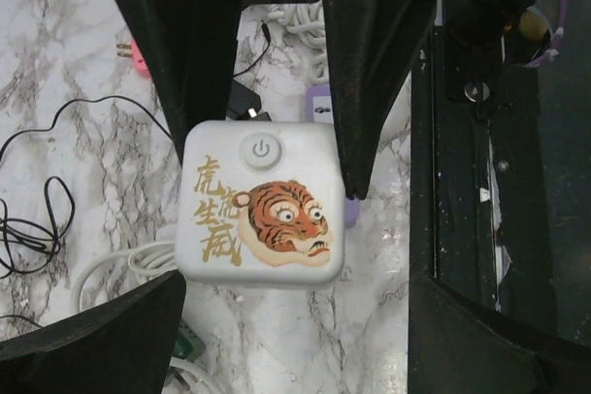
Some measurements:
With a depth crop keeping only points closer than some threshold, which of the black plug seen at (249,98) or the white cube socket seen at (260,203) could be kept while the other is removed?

the white cube socket

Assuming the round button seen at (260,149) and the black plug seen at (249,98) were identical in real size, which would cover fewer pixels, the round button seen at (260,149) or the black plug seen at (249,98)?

the black plug

